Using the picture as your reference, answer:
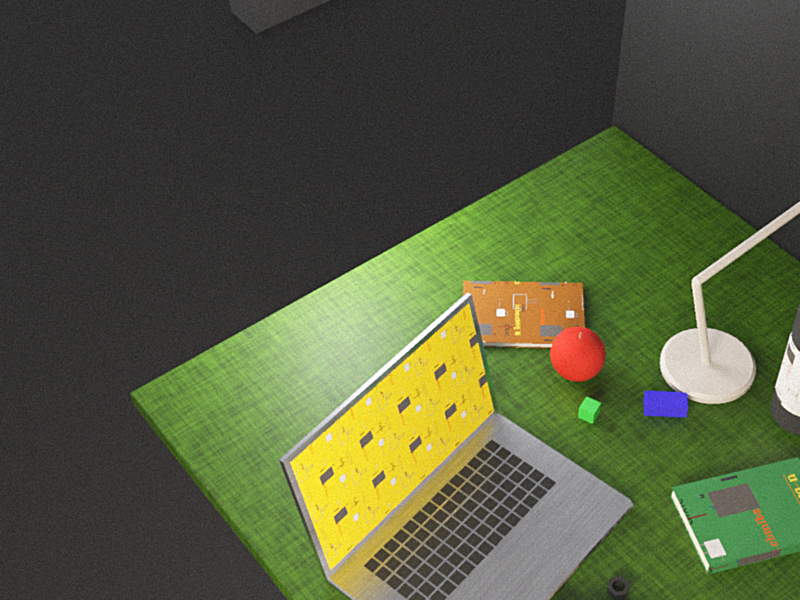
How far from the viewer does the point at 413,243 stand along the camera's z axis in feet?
6.984

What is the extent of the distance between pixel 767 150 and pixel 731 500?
0.573 m

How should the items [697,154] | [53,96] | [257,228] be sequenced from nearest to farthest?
1. [697,154]
2. [257,228]
3. [53,96]

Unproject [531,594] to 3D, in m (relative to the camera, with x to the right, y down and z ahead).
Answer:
(0.166, 0.371, 1.686)

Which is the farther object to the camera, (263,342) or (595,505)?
(263,342)

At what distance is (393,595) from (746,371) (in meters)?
0.614

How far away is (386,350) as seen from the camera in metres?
1.980

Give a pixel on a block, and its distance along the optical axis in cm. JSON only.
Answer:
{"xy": [665, 404], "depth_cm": 187.3}

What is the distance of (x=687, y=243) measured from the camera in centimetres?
211.3

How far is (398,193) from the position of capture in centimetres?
348.4

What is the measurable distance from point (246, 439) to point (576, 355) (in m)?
0.478

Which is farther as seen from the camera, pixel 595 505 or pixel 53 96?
pixel 53 96

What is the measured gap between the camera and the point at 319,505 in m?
1.652

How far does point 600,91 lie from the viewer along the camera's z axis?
3.744 meters

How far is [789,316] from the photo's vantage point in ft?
6.576

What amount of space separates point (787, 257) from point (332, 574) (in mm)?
890

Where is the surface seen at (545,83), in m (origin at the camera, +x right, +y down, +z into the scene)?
(0.411, -0.611, 3.775)

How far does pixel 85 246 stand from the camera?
11.095 ft

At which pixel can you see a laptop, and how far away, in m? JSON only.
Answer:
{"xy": [443, 484], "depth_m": 1.802}
